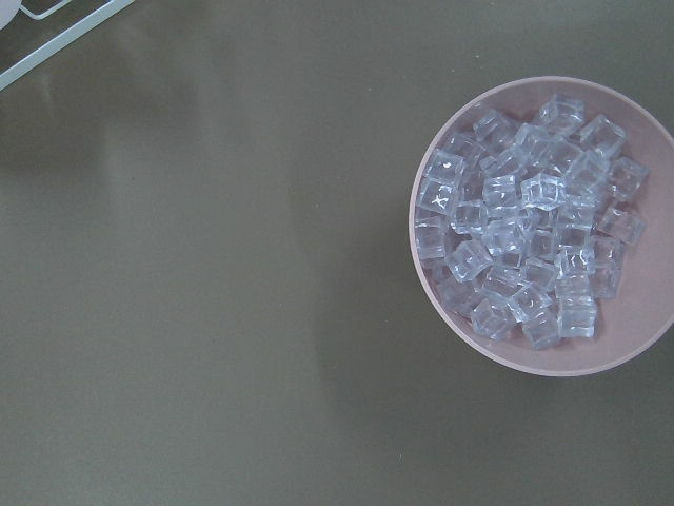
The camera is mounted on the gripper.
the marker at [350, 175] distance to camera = no marker in this image
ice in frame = yes
